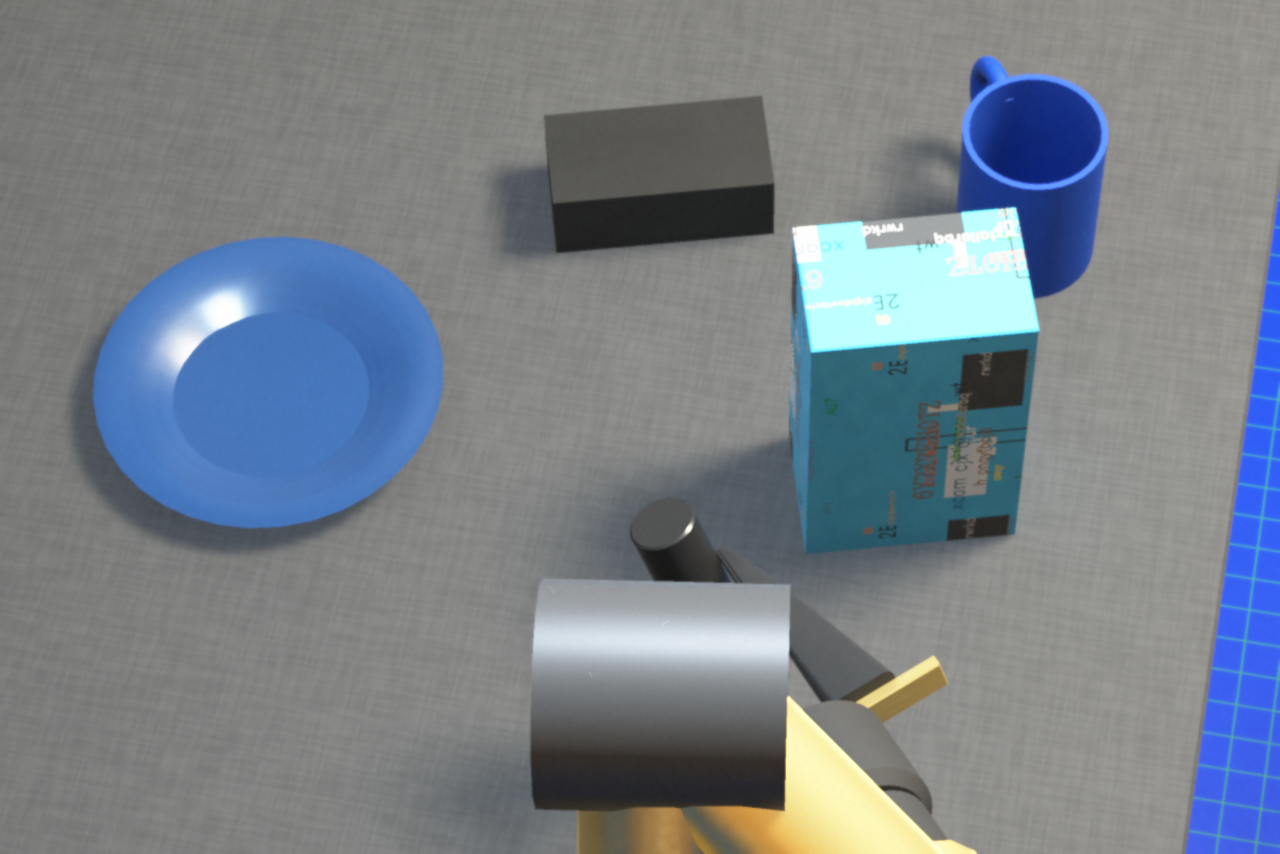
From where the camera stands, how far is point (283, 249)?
1824 millimetres

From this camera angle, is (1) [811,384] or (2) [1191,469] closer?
(1) [811,384]

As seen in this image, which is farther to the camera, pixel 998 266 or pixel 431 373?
pixel 431 373

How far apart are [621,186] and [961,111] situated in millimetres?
189

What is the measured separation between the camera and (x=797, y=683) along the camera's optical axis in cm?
170.4

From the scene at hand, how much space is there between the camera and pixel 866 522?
1.72m

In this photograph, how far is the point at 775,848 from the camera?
51.58 inches

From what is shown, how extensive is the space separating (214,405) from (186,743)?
0.591 ft

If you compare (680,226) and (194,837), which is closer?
(194,837)

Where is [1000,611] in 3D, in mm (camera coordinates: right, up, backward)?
(165, -85, -1722)

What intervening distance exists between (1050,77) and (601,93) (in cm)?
24.2

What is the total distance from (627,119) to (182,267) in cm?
22.8

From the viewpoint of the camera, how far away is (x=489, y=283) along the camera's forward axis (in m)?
1.83

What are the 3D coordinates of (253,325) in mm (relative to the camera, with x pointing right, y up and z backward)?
(-187, 49, -1813)

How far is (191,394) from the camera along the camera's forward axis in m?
1.79

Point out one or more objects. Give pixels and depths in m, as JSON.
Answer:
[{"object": "block", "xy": [660, 174], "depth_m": 1.812}, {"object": "plate", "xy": [268, 382], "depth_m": 1.795}]

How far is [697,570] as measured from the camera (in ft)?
5.17

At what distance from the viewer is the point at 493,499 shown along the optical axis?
1761mm
